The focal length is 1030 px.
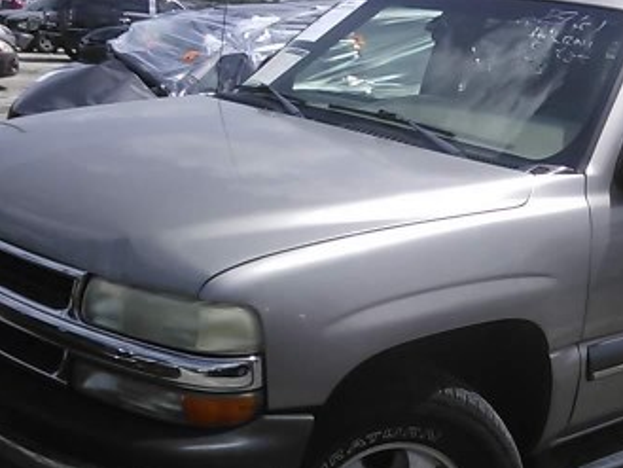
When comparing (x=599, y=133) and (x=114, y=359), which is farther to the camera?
(x=599, y=133)

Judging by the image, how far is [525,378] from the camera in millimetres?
3126

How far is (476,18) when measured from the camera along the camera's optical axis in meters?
3.83

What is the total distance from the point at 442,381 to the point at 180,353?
0.78m

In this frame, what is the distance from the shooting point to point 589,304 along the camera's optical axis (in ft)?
10.2

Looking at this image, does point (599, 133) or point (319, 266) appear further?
point (599, 133)

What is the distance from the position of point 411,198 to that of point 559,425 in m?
0.93

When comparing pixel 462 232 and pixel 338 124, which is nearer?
pixel 462 232

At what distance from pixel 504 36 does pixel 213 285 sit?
1747 mm

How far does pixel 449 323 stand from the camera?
9.10ft

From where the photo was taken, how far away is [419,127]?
136 inches

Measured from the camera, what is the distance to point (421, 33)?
3963mm

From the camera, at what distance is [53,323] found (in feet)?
8.55

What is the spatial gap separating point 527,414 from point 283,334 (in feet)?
3.52

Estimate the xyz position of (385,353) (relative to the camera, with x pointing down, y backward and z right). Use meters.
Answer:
(0.31, -2.71, 0.19)

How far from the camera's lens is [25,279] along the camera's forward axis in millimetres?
2734

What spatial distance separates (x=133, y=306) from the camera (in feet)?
8.17

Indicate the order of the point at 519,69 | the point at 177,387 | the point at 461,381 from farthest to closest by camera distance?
the point at 519,69 > the point at 461,381 > the point at 177,387

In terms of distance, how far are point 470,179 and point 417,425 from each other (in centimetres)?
74

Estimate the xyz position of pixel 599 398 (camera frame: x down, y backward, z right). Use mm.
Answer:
(534, -3264, 931)

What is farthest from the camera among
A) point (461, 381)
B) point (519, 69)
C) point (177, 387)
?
point (519, 69)

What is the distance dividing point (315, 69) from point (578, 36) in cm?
109

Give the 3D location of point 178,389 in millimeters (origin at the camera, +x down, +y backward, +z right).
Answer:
(366, -2467, -310)
